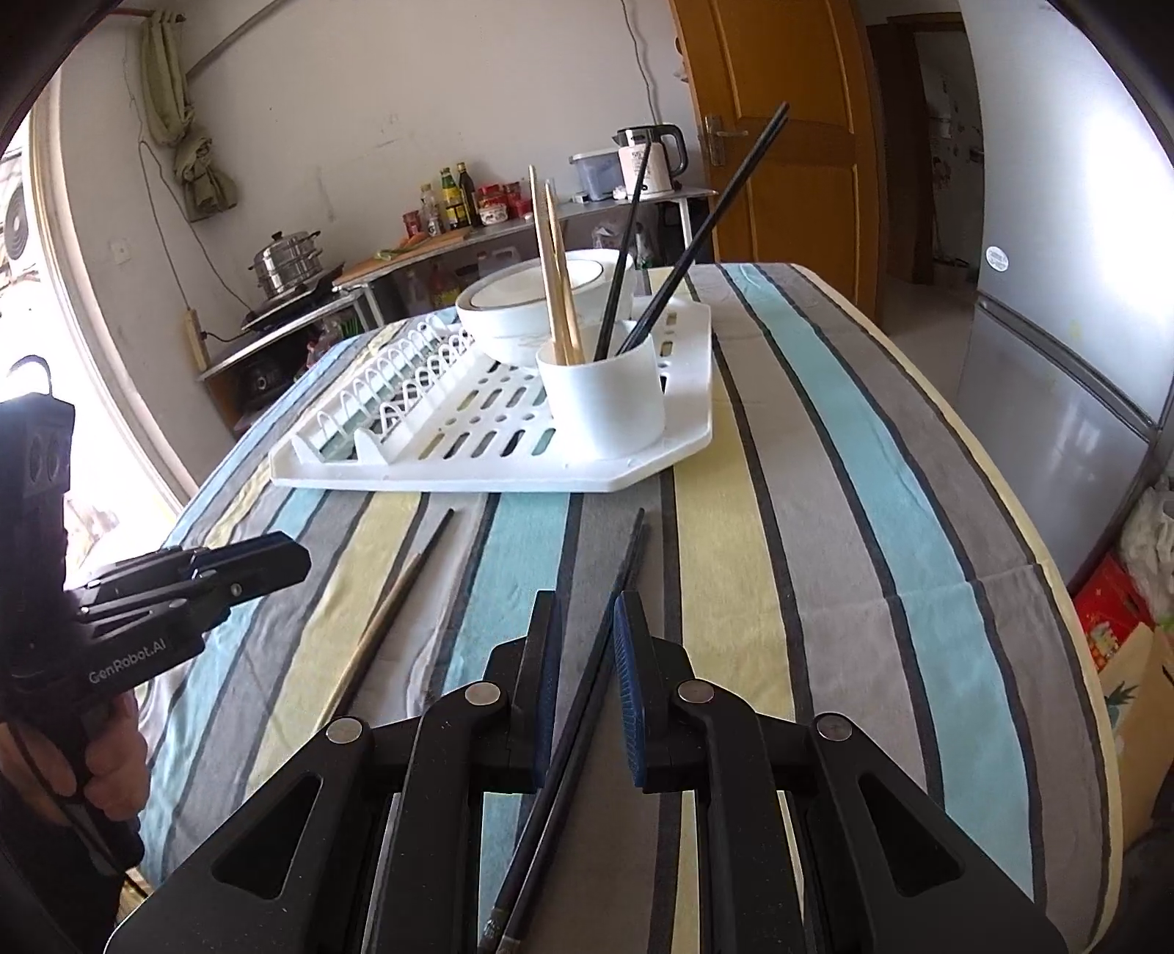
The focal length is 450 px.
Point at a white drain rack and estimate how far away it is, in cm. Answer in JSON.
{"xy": [430, 415], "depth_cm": 35.7}
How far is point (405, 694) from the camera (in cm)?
18.1
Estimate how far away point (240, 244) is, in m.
1.247
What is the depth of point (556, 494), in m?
0.263
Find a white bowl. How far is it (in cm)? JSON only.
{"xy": [503, 310], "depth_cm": 30.2}
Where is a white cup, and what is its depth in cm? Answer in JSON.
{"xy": [605, 405], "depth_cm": 23.7}
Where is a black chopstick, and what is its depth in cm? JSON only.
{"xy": [752, 164], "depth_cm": 17.2}
